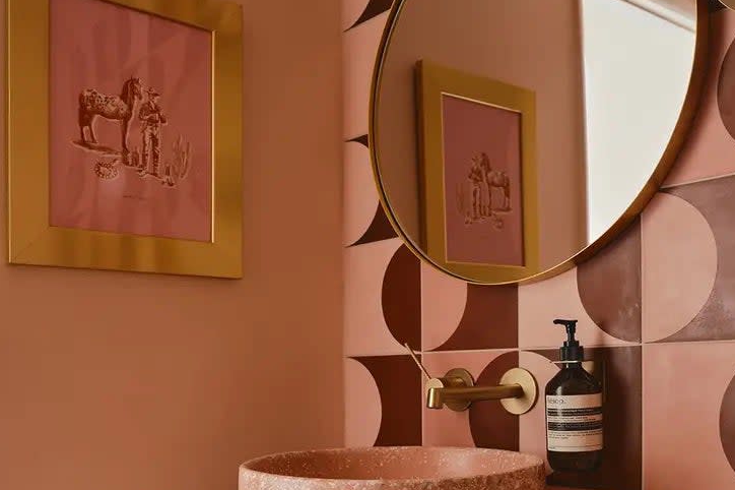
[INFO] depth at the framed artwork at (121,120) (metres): 1.69
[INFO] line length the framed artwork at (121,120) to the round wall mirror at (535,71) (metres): 0.61
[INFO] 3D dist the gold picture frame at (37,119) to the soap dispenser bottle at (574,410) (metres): 0.84
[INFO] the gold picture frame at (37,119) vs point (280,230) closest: gold picture frame at (37,119)
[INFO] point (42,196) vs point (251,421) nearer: point (42,196)
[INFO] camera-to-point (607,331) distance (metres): 1.59
